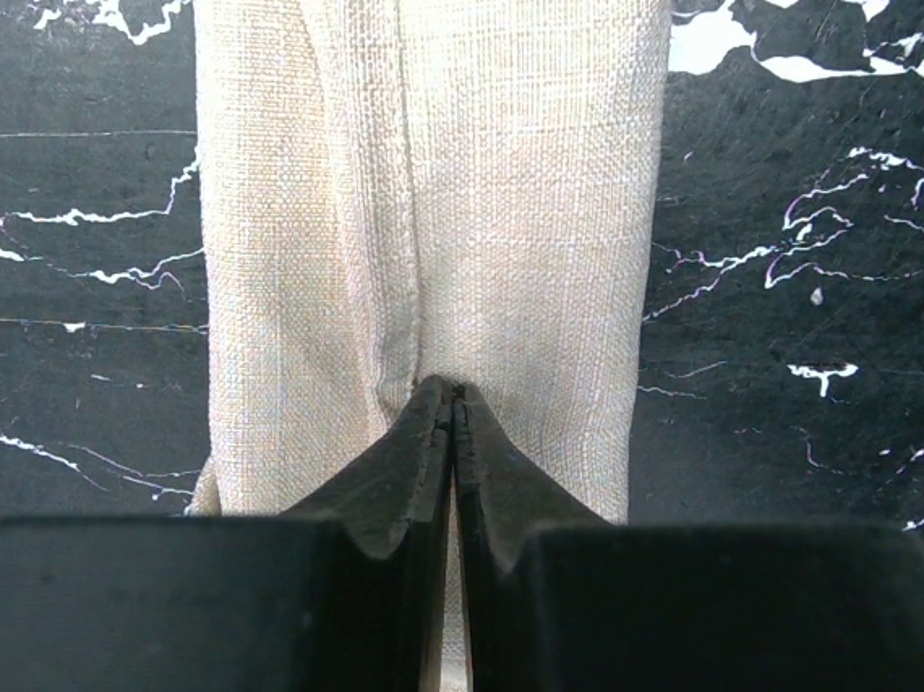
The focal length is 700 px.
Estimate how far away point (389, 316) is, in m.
0.136
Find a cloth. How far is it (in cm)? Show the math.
Position in the image: (433, 44)
Edge pixels: (202, 215), (650, 217)
Span in pixels = sqrt((650 - 202)**2 + (217 - 215)**2) = 448 px
Real span ~ 8.4 cm
Distance from the camera = focal length * real span / span in pixels = 700 * 8.4 / 448 = 13.1 cm
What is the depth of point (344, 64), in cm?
12.1
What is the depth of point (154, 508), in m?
0.165
